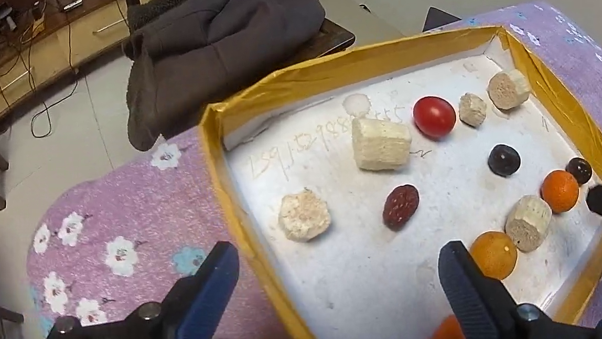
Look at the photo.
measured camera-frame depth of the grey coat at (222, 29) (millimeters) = 591
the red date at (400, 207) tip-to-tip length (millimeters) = 30
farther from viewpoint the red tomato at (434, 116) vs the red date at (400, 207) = red tomato
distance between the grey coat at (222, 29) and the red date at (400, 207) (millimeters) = 569
